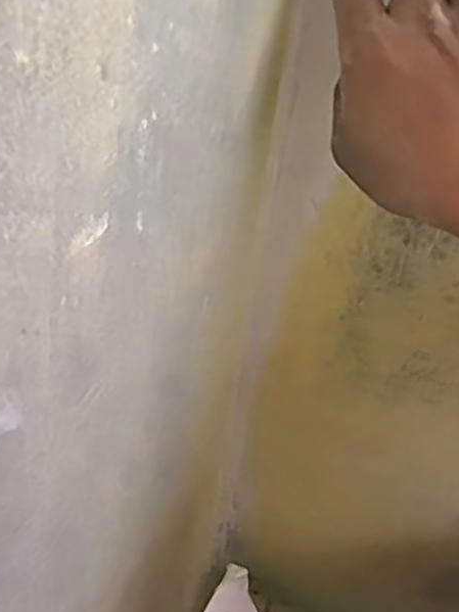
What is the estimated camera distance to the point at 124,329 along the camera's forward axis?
25.4cm

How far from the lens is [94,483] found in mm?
271

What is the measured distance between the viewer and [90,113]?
0.18 meters

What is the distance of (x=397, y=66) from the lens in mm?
298

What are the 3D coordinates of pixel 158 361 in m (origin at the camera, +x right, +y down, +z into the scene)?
(-0.035, 0.027, 0.315)

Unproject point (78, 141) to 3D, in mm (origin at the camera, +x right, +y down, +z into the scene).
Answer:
(-41, -43, 178)

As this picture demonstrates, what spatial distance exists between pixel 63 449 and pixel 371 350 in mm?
349

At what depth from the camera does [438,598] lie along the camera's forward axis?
2.444ft

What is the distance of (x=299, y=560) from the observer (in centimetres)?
81.3

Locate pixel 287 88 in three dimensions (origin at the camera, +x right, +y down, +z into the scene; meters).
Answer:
(0.032, -0.127, 0.411)

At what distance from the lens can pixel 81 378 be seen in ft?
0.74

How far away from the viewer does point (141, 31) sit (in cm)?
19.9

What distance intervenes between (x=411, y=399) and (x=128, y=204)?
0.39m

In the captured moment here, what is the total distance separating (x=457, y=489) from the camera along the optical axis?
61.3 centimetres

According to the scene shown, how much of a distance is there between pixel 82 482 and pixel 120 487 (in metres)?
0.06

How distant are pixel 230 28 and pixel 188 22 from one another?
51 mm
